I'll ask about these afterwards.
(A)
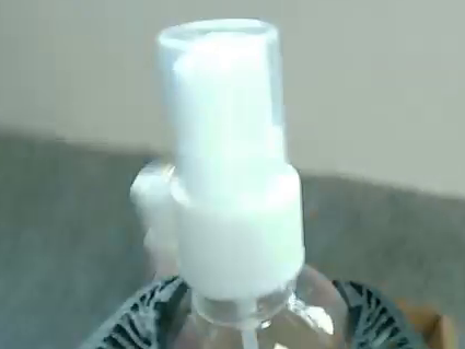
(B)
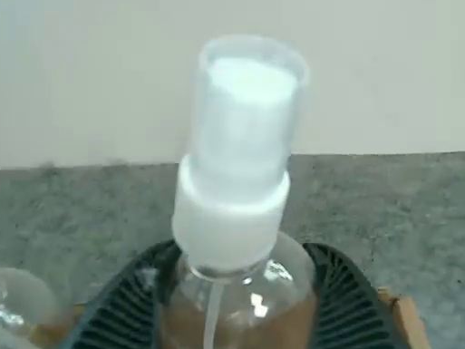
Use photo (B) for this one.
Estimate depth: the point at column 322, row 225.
about 9.4 in
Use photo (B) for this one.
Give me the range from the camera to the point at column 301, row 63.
about 9.4 in
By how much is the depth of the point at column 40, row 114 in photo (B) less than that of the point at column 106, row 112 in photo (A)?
5.1 in
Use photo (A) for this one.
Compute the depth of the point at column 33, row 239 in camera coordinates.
about 14.9 in
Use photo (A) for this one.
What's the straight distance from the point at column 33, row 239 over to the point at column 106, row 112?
about 5.1 in
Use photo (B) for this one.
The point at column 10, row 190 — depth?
about 13.0 in
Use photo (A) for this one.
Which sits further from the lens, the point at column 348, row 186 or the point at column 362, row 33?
the point at column 348, row 186
